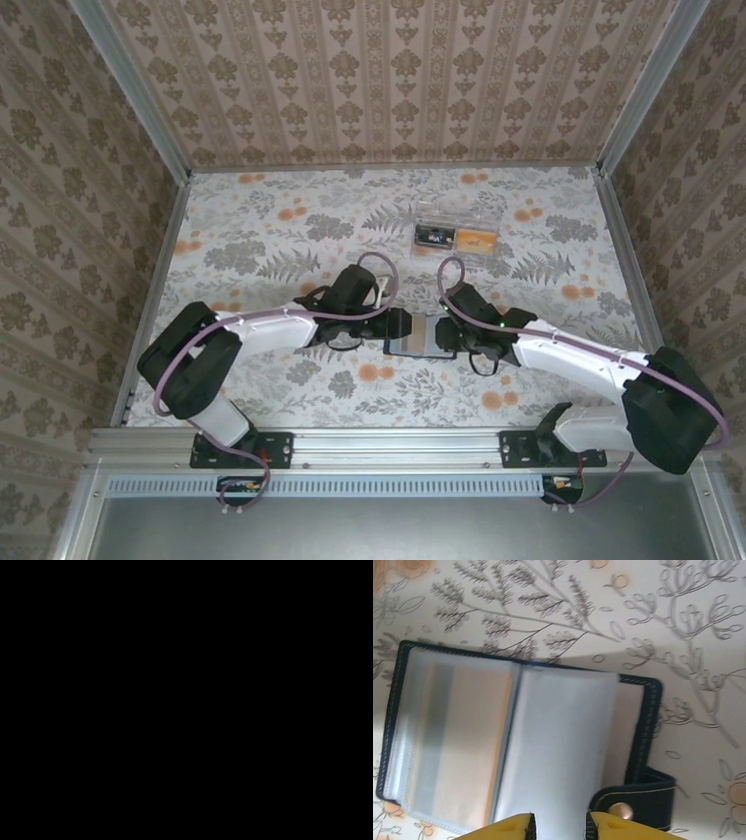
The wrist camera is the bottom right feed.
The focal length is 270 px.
* **distance from fingertips to the tan card near (468, 731):** 0.079m
